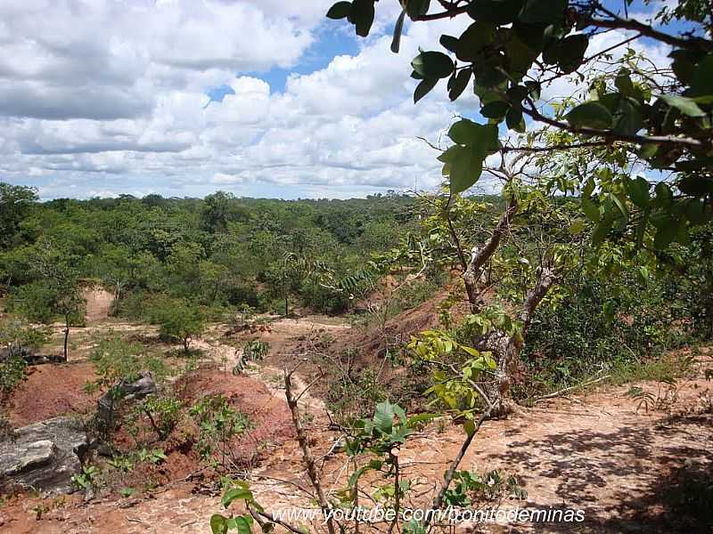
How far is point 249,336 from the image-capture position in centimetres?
1795

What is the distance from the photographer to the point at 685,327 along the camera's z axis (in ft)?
18.4

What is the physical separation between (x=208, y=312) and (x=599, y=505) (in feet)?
60.9

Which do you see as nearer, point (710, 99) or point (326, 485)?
point (710, 99)

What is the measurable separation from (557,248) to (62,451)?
7.31 metres

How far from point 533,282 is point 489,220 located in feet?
2.77

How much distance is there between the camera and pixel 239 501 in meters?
3.62

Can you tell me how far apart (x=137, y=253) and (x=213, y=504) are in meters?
27.9

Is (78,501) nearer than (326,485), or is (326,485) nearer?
(326,485)

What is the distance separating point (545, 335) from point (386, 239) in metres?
17.7

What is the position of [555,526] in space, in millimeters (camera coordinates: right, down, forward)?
(1030, 1343, 2582)

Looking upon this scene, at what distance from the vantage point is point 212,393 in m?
9.66

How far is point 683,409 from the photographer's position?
4277 mm

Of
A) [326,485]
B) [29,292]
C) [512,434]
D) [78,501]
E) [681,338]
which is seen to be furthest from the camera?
[29,292]

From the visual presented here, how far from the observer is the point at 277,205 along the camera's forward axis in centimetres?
7362

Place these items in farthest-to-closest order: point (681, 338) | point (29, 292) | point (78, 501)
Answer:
point (29, 292)
point (681, 338)
point (78, 501)

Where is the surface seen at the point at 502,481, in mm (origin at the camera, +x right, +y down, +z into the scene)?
(892, 1312, 3057)

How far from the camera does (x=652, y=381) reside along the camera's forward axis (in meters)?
5.22

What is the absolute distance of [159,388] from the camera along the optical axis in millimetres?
11164

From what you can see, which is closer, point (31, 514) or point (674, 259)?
point (674, 259)

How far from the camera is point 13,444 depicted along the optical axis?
721 cm

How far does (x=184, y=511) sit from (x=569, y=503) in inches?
104

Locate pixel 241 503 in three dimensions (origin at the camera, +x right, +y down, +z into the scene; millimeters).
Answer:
(-826, 1694, 3576)
